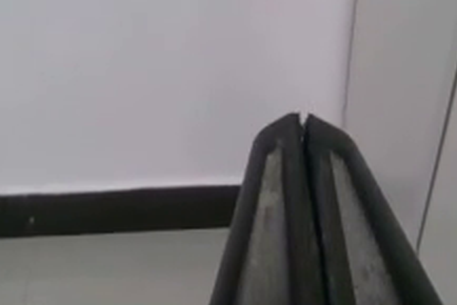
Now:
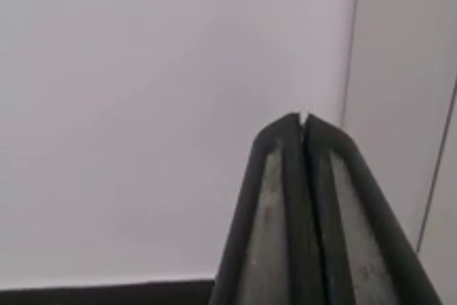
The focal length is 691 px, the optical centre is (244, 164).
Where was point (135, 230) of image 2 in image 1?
[119, 121]
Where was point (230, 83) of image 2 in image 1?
out of view
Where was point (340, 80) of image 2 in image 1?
out of view
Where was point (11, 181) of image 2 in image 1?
out of view
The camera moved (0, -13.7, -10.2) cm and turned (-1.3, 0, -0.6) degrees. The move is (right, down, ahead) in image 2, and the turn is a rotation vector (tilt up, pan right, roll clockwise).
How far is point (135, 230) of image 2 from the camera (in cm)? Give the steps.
Same point in image 1: (119, 121)
Lens distortion: small
Corrected for the turn = (119, 121) rotated by (1.3, 0, 0.6) degrees = (119, 104)
Disparity in y = 104 - 230 = -126 px
Pixels from centre = 104 - 164 = -60 px
Depth = (focal length · move down - pixels from centre · move ahead) / disparity = (691 · (-13.7) - (-60) · (-10.2)) / (-126) = (-9466.7 - 612) / (-126) = -10078.7 / (-126) = 80.0 cm
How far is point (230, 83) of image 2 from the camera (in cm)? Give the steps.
Same point in image 1: out of view, so can't triangulate
Estimated depth ≈ 68.8 cm
